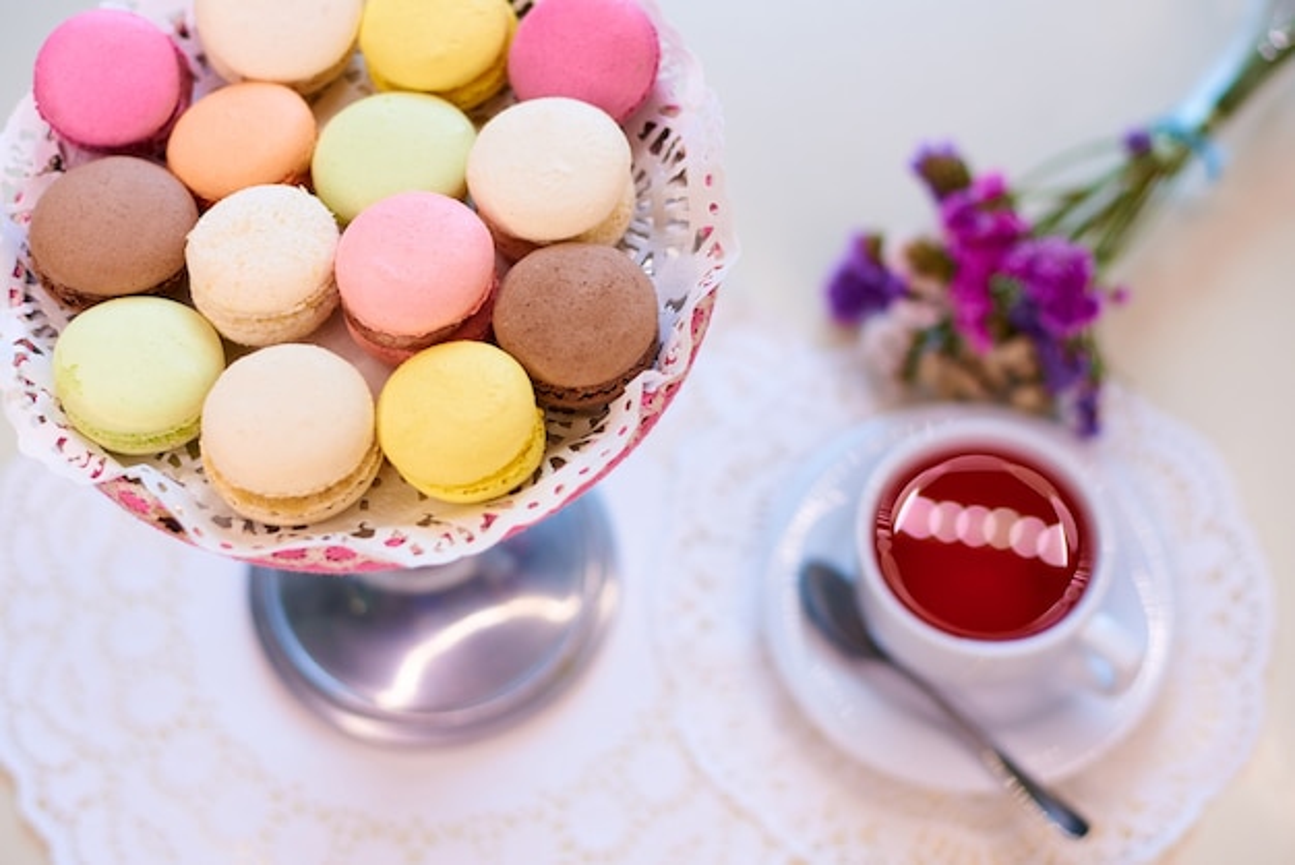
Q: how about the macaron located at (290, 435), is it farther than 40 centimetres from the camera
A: Yes
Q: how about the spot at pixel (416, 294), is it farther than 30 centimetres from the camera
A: Yes
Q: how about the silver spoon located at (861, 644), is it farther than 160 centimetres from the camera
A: No
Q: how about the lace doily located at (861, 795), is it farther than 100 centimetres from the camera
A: No
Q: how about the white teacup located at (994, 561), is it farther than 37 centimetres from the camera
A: Yes
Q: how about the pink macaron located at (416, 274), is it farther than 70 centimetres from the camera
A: No
